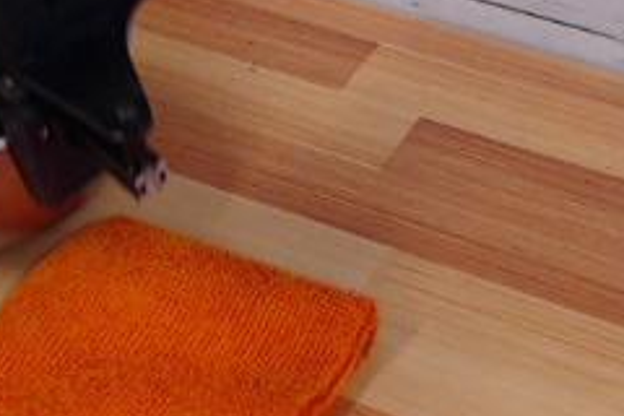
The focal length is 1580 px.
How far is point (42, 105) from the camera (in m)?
0.420
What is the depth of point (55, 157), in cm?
43.1
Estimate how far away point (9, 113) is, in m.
0.424
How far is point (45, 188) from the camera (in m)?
0.446
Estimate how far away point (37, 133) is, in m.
0.420
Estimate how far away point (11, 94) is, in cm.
44.7
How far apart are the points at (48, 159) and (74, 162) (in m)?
0.025
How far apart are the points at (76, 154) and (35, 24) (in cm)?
5.9
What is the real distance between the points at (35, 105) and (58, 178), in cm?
2.7
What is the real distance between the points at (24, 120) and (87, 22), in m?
0.031
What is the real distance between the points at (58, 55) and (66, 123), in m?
0.020
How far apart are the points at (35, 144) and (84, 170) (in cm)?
3.8
